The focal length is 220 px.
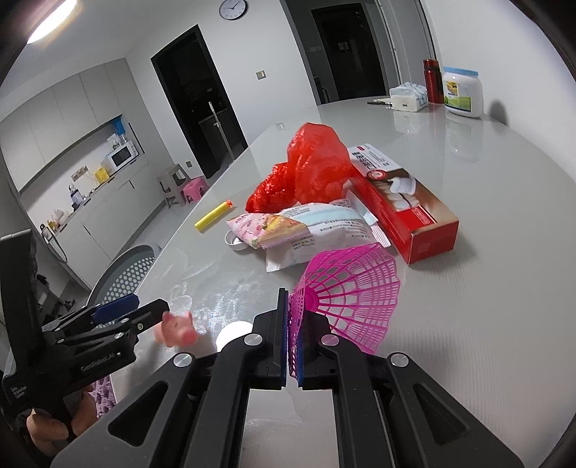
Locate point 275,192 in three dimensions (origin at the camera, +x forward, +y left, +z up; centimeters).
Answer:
(24.5, 1.6, 6.0)

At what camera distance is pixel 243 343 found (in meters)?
0.076

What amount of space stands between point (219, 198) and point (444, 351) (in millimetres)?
405

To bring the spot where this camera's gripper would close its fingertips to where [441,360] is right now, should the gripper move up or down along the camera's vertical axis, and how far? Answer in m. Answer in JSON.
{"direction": "down", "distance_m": 0.043}

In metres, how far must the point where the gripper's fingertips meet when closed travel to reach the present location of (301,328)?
0.039

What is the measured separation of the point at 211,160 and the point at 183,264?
305.8cm

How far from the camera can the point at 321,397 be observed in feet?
0.405

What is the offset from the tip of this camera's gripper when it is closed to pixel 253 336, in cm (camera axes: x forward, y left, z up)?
(-4.9, 1.5, 0.2)

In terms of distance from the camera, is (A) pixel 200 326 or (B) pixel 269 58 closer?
(A) pixel 200 326

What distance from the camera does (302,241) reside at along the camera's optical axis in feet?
0.619

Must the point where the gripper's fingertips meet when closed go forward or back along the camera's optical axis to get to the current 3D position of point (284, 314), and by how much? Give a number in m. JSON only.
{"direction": "back", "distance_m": 0.029}

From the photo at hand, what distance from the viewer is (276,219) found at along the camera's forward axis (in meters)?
0.194

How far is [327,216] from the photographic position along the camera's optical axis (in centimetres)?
19.7

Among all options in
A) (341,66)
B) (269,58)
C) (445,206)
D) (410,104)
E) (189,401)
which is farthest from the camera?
(341,66)

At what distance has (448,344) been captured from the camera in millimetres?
117

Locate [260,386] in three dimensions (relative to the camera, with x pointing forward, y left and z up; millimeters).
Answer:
(68, 11, -51)

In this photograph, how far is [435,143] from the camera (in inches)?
13.02

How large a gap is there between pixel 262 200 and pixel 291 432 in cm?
22.4

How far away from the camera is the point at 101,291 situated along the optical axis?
38.6 cm

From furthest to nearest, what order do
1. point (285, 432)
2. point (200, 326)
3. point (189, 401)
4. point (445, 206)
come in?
point (200, 326) → point (445, 206) → point (285, 432) → point (189, 401)

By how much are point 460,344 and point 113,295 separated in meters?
0.642

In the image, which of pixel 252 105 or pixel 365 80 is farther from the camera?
pixel 365 80

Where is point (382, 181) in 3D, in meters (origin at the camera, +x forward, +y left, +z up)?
(0.213, -0.099, 0.068)

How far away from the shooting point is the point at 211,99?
254.2 centimetres

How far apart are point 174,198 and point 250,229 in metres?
2.858

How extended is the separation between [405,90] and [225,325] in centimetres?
75.3
